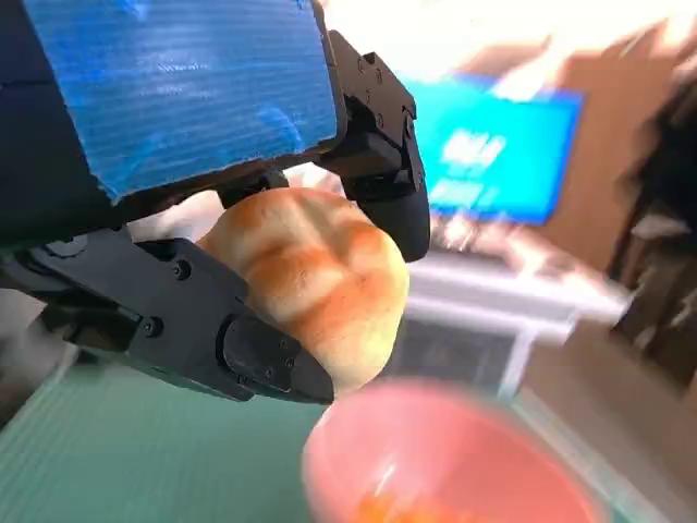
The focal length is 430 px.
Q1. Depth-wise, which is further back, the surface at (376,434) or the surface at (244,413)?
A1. the surface at (244,413)

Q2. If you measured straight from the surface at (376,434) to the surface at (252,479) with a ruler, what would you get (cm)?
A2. 11.3 cm

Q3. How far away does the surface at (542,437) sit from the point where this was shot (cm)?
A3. 51.1 cm

